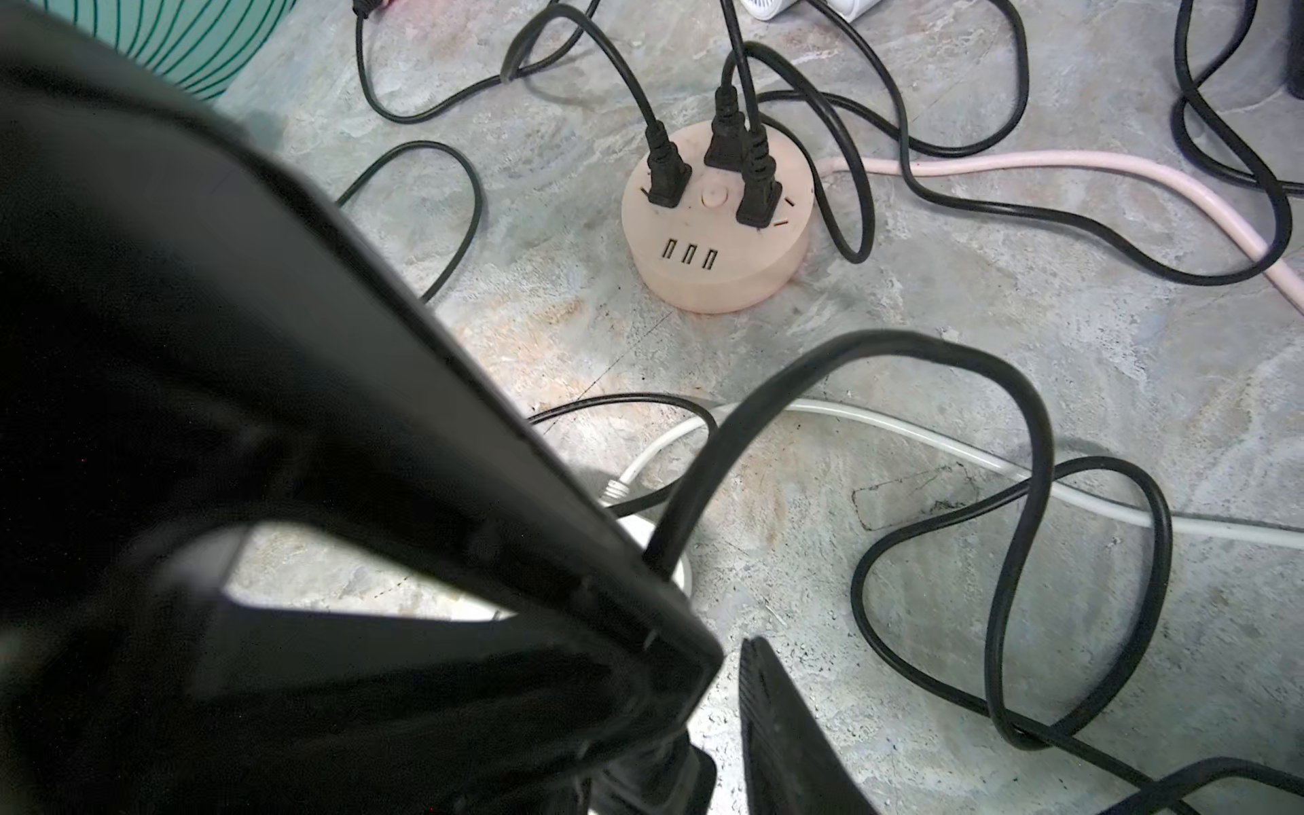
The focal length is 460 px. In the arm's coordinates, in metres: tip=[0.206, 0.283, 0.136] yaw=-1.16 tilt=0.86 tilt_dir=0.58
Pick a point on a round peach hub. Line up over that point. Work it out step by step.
Round peach hub: at (716, 225)
Going straight down, the gripper lands at: (665, 664)
Error right in the image ~ 0.009 m
Error up in the image ~ 0.189 m
Image right, in the arm's axes = (cos(yaw), sin(yaw)) = (cos(-1.16), sin(-1.16)) = (0.399, -0.917)
Image up, in the arm's axes = (-sin(yaw), cos(yaw)) = (0.917, 0.399)
Move = error right * image right + error up * image up = 0.009 * (0.399, -0.917) + 0.189 * (0.917, 0.399) = (0.177, 0.067) m
Target = tip + move = (0.206, 0.283) + (0.177, 0.067) = (0.383, 0.350) m
Distance to move = sqrt(0.177**2 + 0.067**2) = 0.189 m
Lined up before moving (within 0.02 m)? 0.189 >= 0.02, so no
